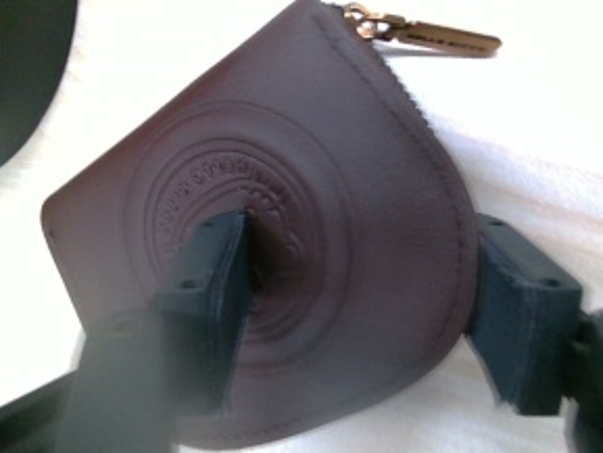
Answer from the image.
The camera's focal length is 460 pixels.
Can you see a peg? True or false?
False
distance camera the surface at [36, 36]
About 131mm.
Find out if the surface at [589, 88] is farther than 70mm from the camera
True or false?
True
